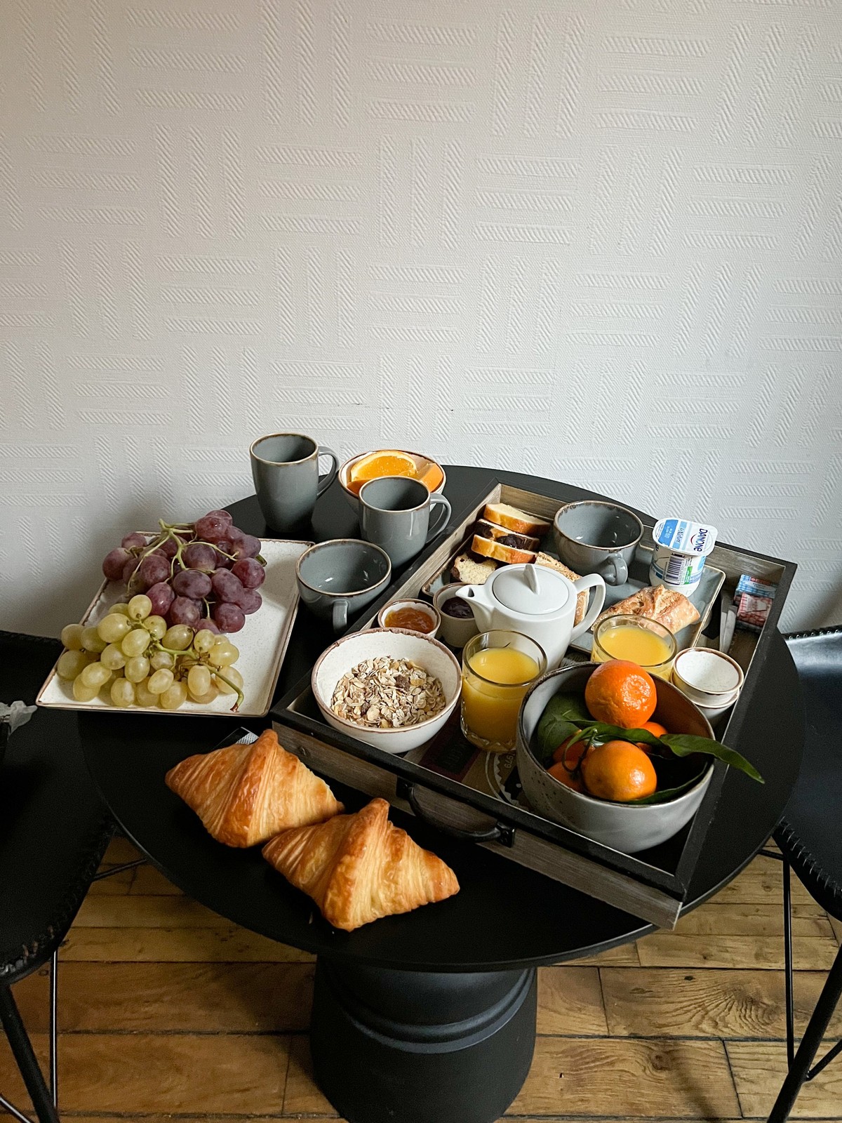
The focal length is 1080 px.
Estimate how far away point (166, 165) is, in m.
1.260
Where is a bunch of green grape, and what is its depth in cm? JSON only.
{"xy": [149, 660], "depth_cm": 99.8}
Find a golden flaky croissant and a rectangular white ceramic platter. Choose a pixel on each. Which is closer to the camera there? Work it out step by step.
Golden flaky croissant: pixel (362, 867), depth ≈ 83.2 cm
Rectangular white ceramic platter: pixel (250, 641), depth ≈ 107.9 cm
Comparison: 83.2 < 107.9
Answer: golden flaky croissant
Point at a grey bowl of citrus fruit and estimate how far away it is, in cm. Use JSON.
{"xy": [607, 768], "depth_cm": 83.1}
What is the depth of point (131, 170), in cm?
126.0
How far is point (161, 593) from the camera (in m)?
1.036
